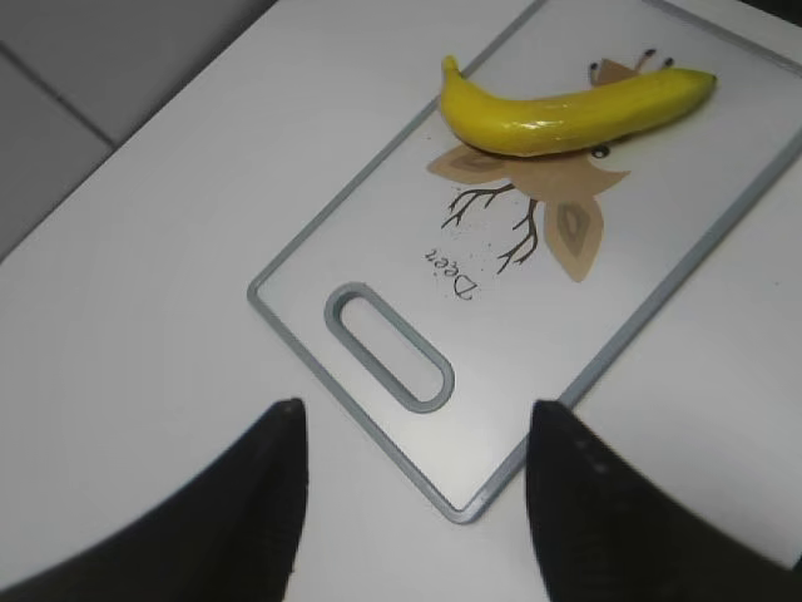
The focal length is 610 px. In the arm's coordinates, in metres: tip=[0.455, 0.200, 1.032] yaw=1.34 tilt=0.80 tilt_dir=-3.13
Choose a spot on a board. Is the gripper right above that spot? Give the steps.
Board: pixel (627, 315)
Where the gripper would land: (519, 520)
Error right in the picture ≈ 0.073 m
Error up in the picture ≈ 0.116 m
Picture right, in the arm's axes = (cos(yaw), sin(yaw)) = (cos(1.34), sin(1.34)) = (0.229, 0.973)
Picture up, in the arm's axes = (-sin(yaw), cos(yaw)) = (-0.973, 0.229)
Move = error right · picture right + error up · picture up = 0.073 · (0.229, 0.973) + 0.116 · (-0.973, 0.229) = (-0.096, 0.098) m
New position = tip + move = (0.455, 0.200) + (-0.096, 0.098) = (0.359, 0.298) m
Length of the move = √((-0.096)² + 0.098²) = 0.137 m
Lined up (within 0.02 m)? 0.137 ≥ 0.02, so no
